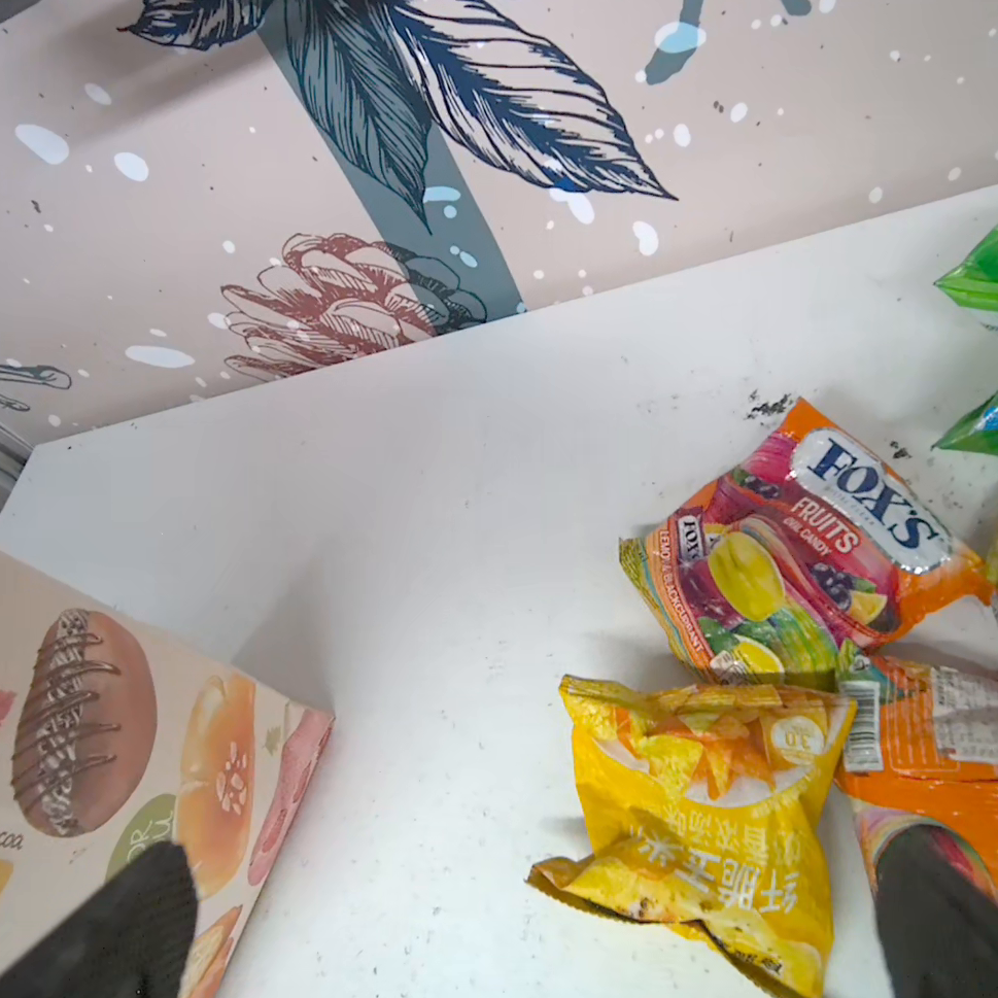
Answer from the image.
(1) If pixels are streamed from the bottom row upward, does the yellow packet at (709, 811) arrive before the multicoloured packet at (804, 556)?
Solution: Yes.
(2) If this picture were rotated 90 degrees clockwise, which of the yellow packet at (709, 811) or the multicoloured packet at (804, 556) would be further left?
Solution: The yellow packet.
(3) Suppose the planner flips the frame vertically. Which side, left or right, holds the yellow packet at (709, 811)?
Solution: Right.
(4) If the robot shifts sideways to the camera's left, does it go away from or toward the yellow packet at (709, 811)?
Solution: Away from.
